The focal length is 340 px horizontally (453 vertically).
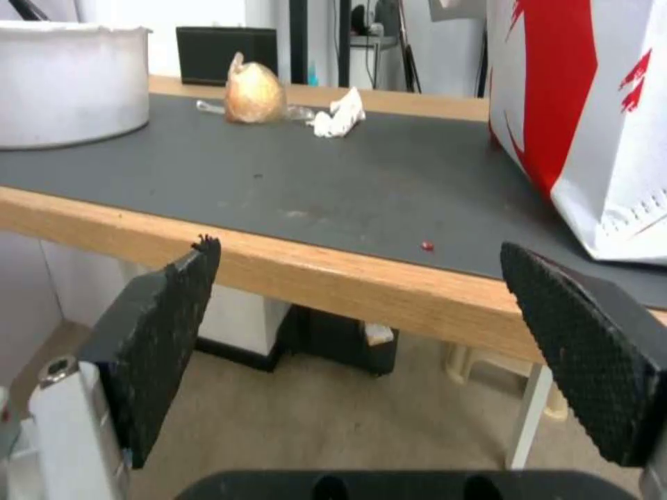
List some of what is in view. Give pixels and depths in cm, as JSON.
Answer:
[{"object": "bag", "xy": [591, 104], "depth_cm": 19.9}]

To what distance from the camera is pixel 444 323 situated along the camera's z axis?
0.645 ft

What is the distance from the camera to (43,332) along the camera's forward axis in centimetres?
127.3

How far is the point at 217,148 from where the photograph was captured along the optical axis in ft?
1.29

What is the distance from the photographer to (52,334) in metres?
1.32

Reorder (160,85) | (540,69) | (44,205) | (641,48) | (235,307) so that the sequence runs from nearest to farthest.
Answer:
(641,48) < (540,69) < (44,205) < (160,85) < (235,307)

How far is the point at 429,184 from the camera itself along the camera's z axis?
314 mm

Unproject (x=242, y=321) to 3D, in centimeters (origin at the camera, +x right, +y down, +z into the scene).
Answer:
(-33.0, 19.9, 120.7)

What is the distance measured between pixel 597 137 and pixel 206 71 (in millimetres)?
780

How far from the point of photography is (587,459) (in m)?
0.97

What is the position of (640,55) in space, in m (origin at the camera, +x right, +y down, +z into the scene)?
(0.161, -0.075, 0.177)

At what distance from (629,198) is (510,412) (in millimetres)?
1081

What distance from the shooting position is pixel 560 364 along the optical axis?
93mm

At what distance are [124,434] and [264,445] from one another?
3.455 ft

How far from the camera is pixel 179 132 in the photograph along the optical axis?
0.45 m

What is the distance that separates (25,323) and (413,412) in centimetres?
138.5

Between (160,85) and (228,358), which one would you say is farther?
(228,358)

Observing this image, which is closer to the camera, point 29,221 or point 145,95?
point 29,221
